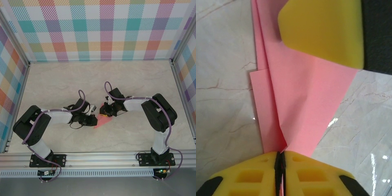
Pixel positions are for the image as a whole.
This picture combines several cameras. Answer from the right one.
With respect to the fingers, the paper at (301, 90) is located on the right.
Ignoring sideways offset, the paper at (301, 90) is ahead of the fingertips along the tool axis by 2.0 cm.
